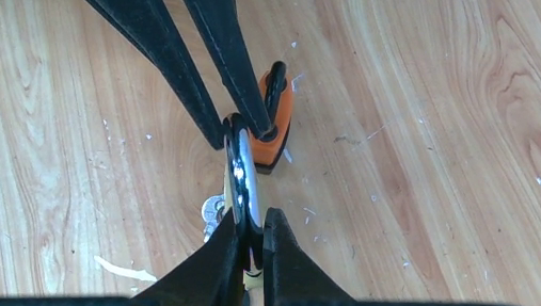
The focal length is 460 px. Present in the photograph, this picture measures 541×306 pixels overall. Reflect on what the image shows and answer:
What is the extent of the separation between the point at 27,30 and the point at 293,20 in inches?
6.23

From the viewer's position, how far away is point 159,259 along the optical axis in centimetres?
24.1

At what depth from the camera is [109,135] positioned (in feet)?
0.843

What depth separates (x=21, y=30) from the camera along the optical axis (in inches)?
10.65

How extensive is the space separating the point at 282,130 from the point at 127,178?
0.304 feet

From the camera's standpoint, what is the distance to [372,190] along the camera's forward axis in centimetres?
25.9

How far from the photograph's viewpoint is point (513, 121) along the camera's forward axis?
27.8cm

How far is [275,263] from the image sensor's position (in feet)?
0.310

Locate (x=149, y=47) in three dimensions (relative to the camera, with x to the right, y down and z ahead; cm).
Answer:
(-2.8, -2.4, 10.7)

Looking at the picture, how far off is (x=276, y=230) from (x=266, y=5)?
20.3cm

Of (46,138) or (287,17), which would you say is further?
(287,17)

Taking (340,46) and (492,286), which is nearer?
(492,286)

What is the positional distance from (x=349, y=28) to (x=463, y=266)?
0.156 metres

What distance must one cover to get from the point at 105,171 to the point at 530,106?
257 mm

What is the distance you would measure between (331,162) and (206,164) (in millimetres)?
71

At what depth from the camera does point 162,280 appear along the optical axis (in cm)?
8.6

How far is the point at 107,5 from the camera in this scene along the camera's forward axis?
9.9 cm

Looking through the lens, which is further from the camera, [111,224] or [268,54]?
[268,54]

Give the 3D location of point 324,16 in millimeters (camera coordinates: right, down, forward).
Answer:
(34, -85, 288)

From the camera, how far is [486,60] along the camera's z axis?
0.945ft

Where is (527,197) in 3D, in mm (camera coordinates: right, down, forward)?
(151, 26, 265)
